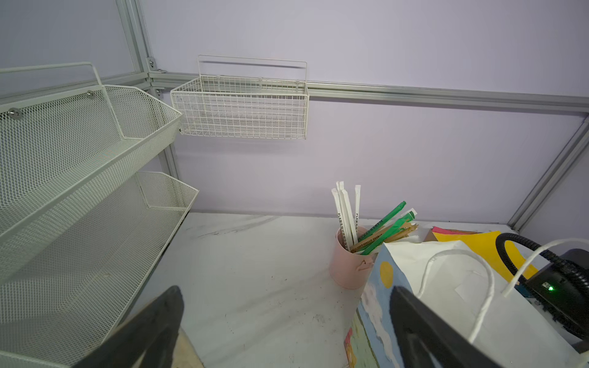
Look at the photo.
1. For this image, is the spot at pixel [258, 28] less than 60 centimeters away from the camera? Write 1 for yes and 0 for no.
1
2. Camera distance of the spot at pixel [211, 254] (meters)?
0.571 meters
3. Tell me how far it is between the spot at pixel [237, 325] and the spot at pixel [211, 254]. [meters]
0.197 meters
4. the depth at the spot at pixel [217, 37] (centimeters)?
48.2 centimeters
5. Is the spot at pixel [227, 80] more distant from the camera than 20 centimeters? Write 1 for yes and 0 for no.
1
